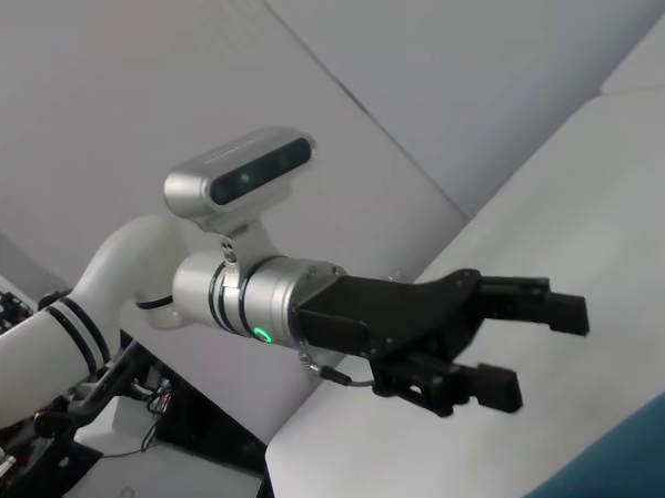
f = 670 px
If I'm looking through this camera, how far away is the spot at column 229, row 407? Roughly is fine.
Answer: The depth of the spot at column 229, row 407 is 84 centimetres.
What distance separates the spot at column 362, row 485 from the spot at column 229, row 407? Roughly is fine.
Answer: From the spot at column 362, row 485 to the spot at column 229, row 407 it is 29 centimetres.
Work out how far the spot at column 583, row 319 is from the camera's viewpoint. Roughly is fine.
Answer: The distance between the lens and the spot at column 583, row 319 is 32 centimetres.
